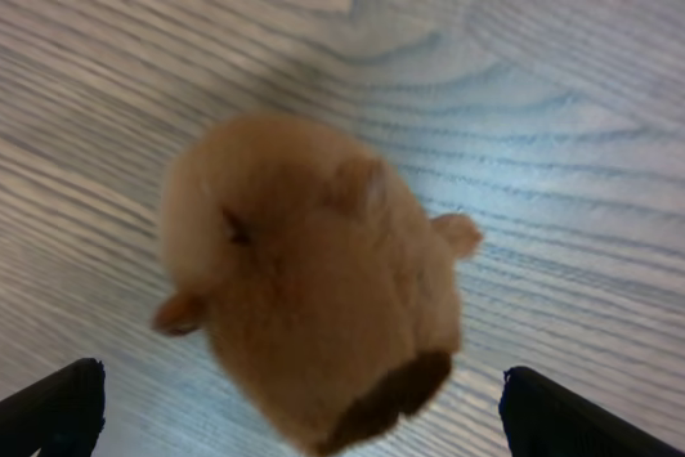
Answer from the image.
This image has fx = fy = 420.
To aim at the brown plush animal at pixel x=309, y=258, where should the TCP go, across and up or down?
(a) 0.1 inches right; 1.1 inches up
(b) 0.1 inches right; 1.1 inches down
a

What advance is still needed to bring the fingertips level with the brown plush animal at pixel x=309, y=258?
0.3 inches

